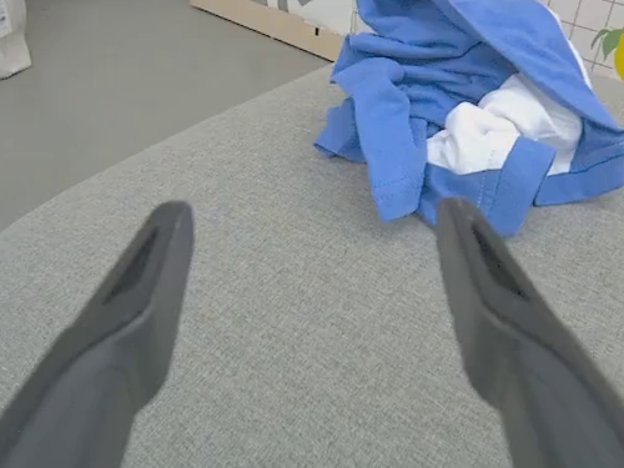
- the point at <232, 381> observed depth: 269 mm
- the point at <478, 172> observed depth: 318 mm
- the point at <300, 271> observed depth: 316 mm
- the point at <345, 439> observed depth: 249 mm
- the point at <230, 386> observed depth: 268 mm
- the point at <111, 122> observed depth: 1180 mm
